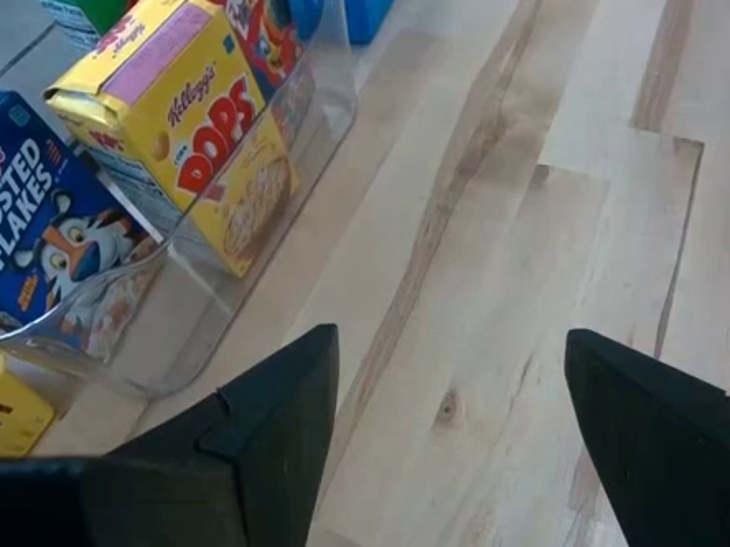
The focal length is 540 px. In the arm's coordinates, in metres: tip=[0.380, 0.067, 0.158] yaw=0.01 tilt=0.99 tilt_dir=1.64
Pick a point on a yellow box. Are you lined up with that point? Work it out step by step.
Yellow box: at (157, 101)
Going straight down, the gripper lands at: (461, 504)
Gap right in the image ≈ -0.110 m
Gap up in the image ≈ 0.122 m
Image right, in the arm's axes = (cos(yaw), sin(yaw)) = (cos(0.01), sin(0.01)) = (1.000, 0.010)
Image up, in the arm's axes = (-sin(yaw), cos(yaw)) = (-0.010, 1.000)
Move = gap right × image right + gap up × image up = -0.110 × (1.000, 0.010) + 0.122 × (-0.010, 1.000) = (-0.111, 0.121) m
New position = tip + move = (0.380, 0.067) + (-0.111, 0.121) = (0.269, 0.188) m
Length of the move = √((-0.111)² + 0.121²) = 0.164 m
Lined up (within 0.02 m)? 0.164 ≥ 0.02, so no
